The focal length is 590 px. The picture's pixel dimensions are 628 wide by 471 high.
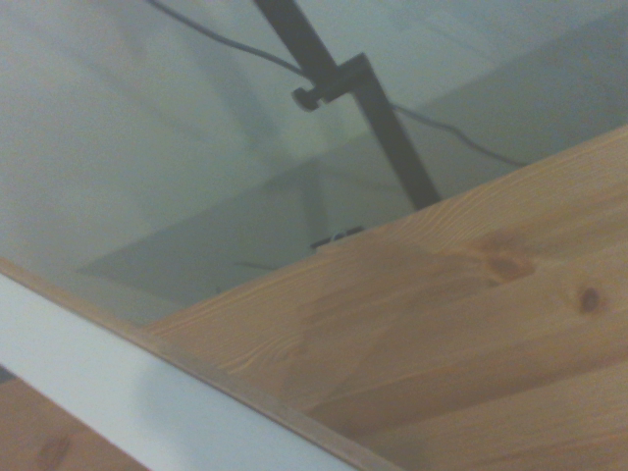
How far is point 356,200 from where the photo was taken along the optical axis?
107.3cm

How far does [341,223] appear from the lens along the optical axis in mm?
1136

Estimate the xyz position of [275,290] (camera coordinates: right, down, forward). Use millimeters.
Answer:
(-32, 43, 531)

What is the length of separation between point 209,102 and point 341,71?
28.8cm

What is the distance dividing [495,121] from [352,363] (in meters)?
0.556

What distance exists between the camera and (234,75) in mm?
747

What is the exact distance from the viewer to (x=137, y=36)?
67.4 centimetres

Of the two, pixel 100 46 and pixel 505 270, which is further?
pixel 100 46

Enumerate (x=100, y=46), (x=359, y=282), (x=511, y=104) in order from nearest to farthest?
1. (x=359, y=282)
2. (x=100, y=46)
3. (x=511, y=104)

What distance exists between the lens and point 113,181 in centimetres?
89.2

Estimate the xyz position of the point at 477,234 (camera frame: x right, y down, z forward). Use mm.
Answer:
(130, -7, 465)

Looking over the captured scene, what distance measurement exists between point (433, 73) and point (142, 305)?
823mm

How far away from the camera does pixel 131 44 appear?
2.237 ft

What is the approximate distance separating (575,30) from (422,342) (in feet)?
1.686

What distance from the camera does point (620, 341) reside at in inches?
15.73

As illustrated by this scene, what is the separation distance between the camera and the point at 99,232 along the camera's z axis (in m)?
1.005

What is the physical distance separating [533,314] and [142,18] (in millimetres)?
506

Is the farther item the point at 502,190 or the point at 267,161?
the point at 267,161

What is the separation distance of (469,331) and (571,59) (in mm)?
525

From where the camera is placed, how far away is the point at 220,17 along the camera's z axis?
2.190 ft

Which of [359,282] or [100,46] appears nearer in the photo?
[359,282]

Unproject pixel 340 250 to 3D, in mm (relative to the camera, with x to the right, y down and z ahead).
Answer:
(26, 7, 514)

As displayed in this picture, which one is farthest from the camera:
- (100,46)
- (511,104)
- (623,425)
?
(511,104)
